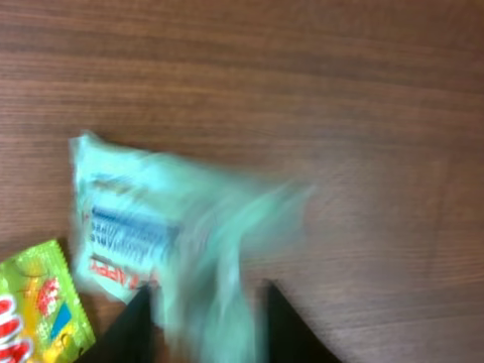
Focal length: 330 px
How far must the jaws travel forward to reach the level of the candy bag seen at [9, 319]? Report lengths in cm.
4.6 cm
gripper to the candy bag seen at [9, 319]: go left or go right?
left
